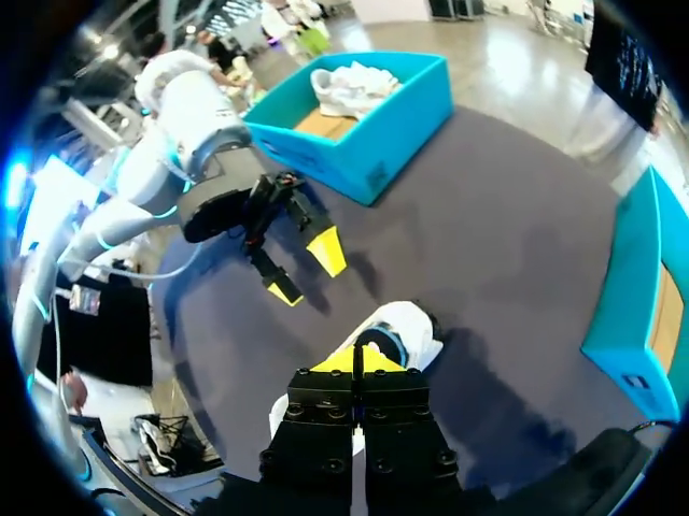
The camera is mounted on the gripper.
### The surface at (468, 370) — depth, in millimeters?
About 243 millimeters.

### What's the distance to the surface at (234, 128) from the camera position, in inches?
It's about 7.6 inches away.

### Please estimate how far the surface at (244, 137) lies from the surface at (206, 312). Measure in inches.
I get 15.9 inches.

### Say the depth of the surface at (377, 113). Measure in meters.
0.246 meters from the camera.

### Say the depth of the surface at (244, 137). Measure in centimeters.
21.0 centimeters or so.

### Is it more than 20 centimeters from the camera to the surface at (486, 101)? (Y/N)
Y

